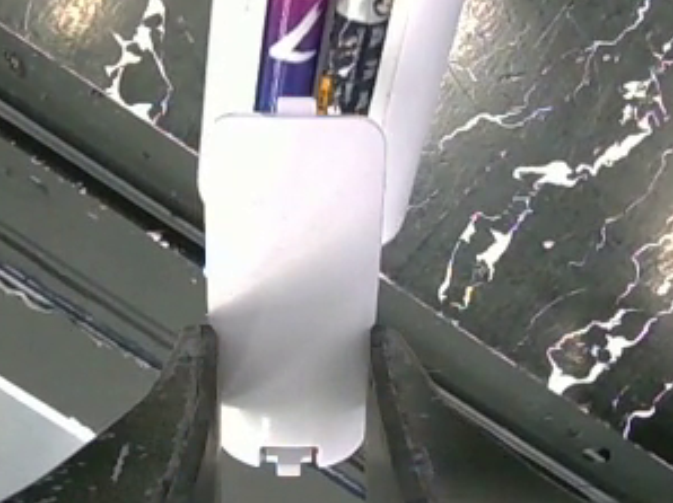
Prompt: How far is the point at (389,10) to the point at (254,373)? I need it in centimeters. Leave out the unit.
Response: 6.5

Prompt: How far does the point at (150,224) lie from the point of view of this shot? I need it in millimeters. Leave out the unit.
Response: 377

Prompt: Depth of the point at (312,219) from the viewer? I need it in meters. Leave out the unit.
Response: 0.131

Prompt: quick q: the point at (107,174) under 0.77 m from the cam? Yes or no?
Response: Yes.

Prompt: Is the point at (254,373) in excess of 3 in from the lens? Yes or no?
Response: Yes.

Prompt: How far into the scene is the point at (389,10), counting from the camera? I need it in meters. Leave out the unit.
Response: 0.149

